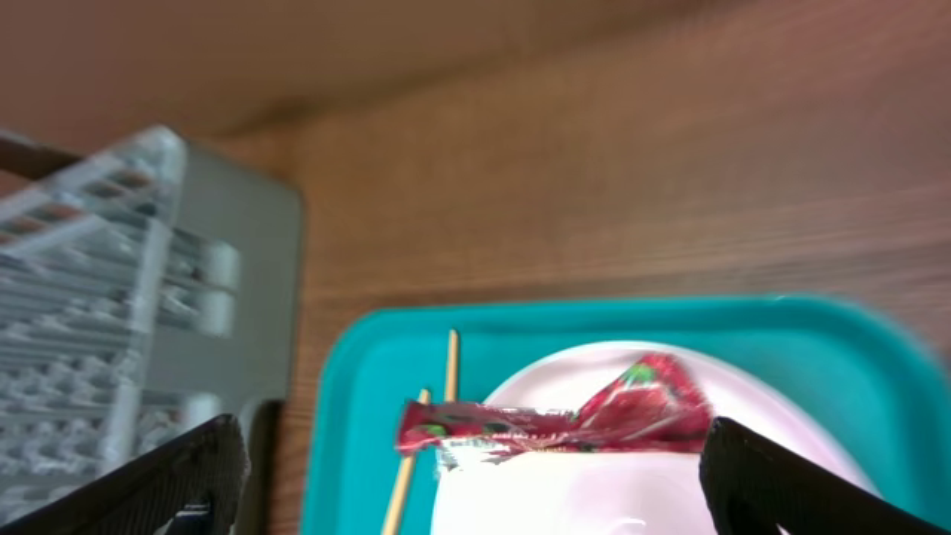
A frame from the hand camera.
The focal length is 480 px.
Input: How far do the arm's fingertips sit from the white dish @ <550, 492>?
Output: Approx. 155 millimetres.
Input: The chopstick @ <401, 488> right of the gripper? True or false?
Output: False.
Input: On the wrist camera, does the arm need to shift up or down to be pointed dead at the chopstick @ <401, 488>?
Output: Down.
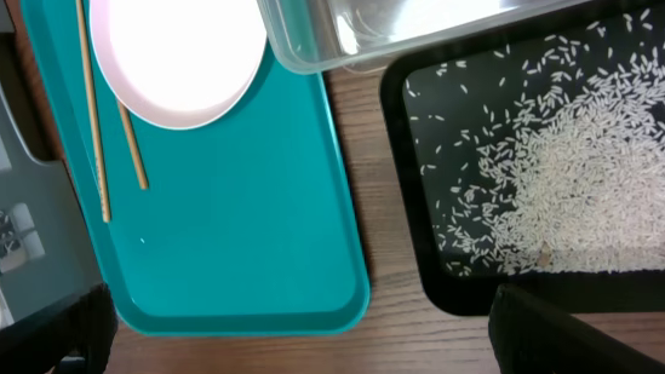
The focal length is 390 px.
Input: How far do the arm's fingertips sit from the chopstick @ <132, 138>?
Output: Approx. 354 millimetres.
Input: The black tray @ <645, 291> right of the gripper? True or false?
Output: True.
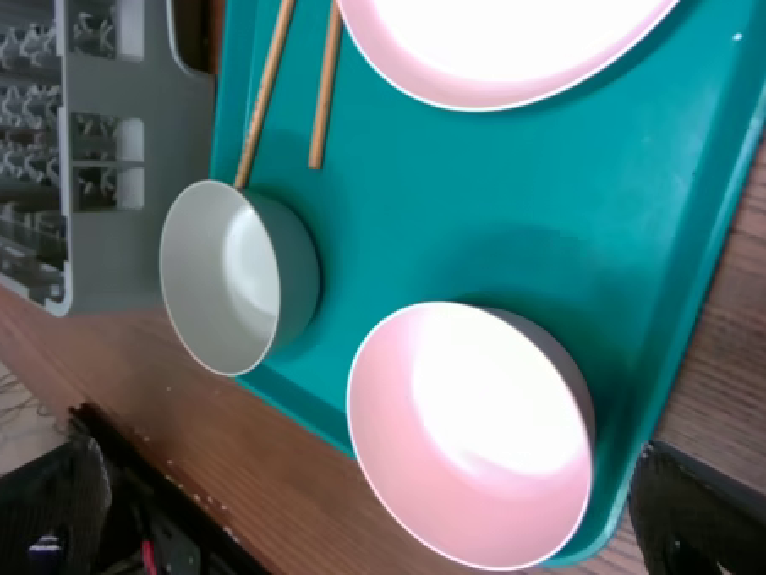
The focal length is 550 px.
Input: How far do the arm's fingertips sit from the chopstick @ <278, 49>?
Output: Approx. 305 millimetres.
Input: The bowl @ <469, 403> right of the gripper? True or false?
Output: True.
